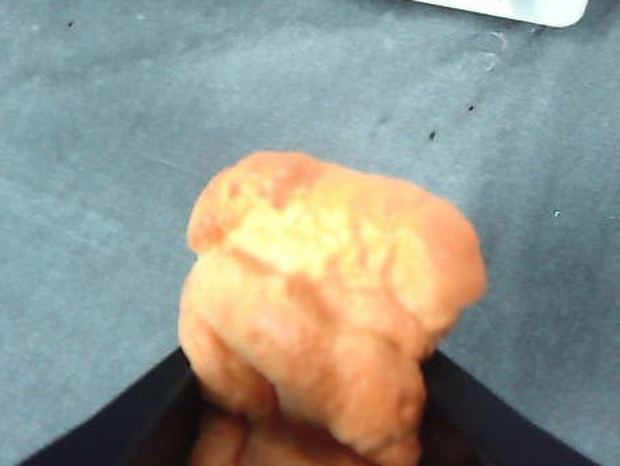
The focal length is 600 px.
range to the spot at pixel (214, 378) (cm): 9.4
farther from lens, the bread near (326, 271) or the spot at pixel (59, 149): spot at pixel (59, 149)
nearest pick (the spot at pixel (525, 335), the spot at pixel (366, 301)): spot at pixel (366, 301)
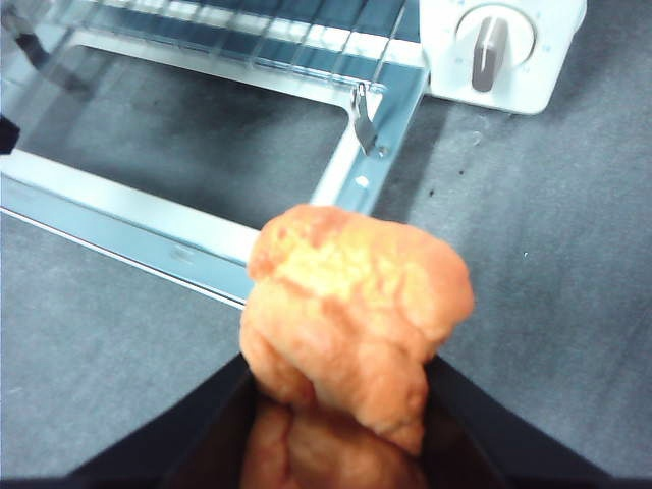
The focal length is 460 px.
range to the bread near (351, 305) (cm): 9.0
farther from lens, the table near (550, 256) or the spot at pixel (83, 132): spot at pixel (83, 132)
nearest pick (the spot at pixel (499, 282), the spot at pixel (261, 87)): spot at pixel (499, 282)
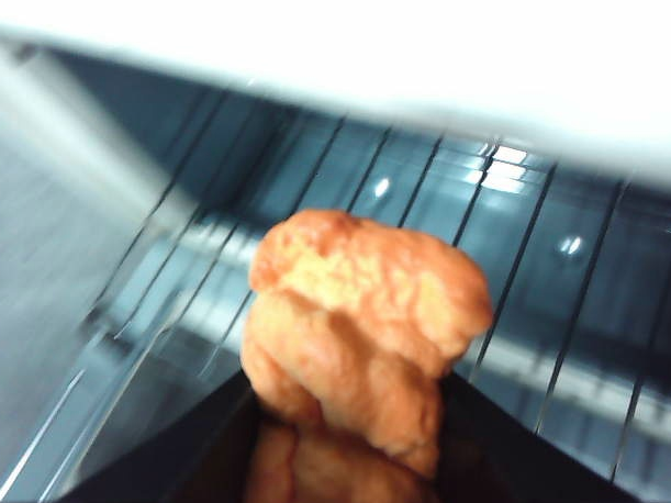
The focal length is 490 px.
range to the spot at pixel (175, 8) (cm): 12.7
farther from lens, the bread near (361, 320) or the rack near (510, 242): rack
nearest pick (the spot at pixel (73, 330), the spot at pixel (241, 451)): spot at pixel (241, 451)
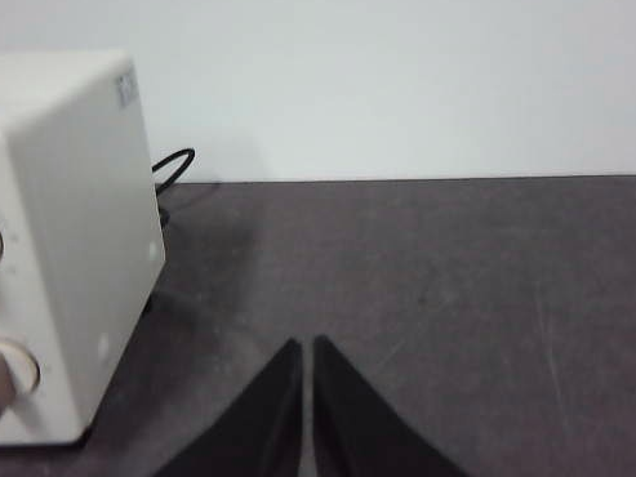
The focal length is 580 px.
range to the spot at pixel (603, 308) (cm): 47.4
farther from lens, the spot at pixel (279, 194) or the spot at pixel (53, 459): spot at pixel (279, 194)
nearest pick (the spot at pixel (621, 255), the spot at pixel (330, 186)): spot at pixel (621, 255)
